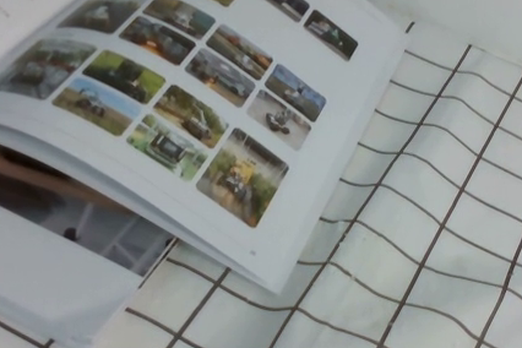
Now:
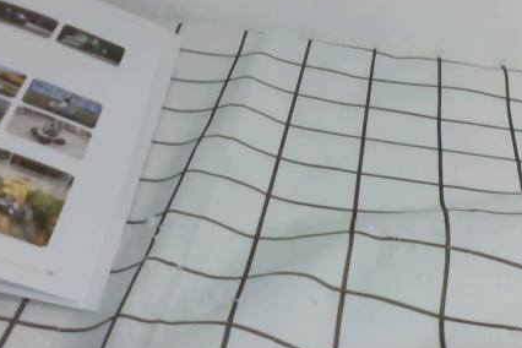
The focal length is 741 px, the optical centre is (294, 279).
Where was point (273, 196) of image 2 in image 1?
[446, 228]
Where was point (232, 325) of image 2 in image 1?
[382, 346]
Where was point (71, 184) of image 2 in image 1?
[285, 173]
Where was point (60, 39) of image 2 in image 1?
[307, 25]
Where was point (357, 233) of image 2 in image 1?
[509, 290]
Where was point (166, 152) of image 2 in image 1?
[366, 157]
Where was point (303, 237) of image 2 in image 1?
[461, 277]
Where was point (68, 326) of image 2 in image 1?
[254, 300]
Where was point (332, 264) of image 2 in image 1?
[478, 313]
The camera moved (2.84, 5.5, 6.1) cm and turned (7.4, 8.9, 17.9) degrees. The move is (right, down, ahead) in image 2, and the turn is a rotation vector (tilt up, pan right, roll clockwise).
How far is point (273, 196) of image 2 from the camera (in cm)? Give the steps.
Match in image 1: (446, 228)
Lens distortion: small
With the camera's turn undone = (446, 228) rotated by (-7.4, -8.9, -17.9) degrees = (322, 297)
Parallax in y = 297 - 196 = 101 px
Pixels from centre = 297 - 279 = 18 px
Depth = (focal length * move down - pixels from centre * move ahead) / parallax = (741 * 5.5 - 18 * 6.1) / 101 = (4075.5 - 109.8) / 101 = 3965.7 / 101 = 39.3 cm
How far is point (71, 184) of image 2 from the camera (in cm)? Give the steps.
Match in image 1: (285, 173)
Lens distortion: small
With the camera's turn undone = (285, 173) rotated by (-7.4, -8.9, -17.9) degrees = (153, 293)
Parallax in y = 293 - 184 = 109 px
Pixels from centre = 293 - 279 = 14 px
Depth = (focal length * move down - pixels from centre * move ahead) / parallax = (741 * 5.5 - 14 * 6.1) / 109 = (4075.5 - 85.4) / 109 = 3990.1 / 109 = 36.6 cm
